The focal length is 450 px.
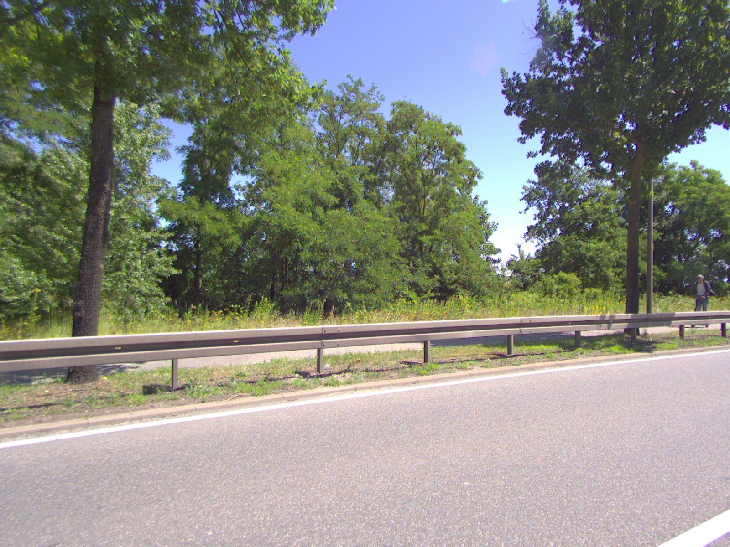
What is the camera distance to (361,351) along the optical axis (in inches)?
328

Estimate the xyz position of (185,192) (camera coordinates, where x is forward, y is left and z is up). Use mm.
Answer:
(18220, 7333, 3186)

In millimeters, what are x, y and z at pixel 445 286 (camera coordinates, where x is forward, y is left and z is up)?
(23764, -4209, -674)

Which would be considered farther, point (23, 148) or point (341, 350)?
point (23, 148)

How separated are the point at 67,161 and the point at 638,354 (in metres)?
13.4

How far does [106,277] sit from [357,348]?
835 centimetres

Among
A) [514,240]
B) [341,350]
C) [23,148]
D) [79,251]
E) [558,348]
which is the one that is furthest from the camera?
[514,240]

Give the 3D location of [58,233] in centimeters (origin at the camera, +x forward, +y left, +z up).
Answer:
(1080, 743, 94)

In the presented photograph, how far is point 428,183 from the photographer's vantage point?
24395mm

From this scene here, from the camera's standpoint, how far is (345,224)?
57.9ft

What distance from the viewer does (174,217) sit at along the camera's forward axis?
18.3m

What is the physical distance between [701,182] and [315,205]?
98.1 feet

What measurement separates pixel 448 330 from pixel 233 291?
1795cm

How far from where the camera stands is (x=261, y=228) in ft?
57.0

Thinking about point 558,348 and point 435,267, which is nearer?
point 558,348

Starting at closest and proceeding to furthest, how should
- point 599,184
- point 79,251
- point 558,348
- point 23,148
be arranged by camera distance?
1. point 79,251
2. point 558,348
3. point 23,148
4. point 599,184

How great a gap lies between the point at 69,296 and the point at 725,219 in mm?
38622

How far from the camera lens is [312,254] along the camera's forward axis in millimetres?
16237

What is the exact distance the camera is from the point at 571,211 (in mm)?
29916

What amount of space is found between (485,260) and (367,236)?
15.5 meters

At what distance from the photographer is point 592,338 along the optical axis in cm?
1056

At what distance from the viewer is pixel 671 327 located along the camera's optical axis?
1346 cm
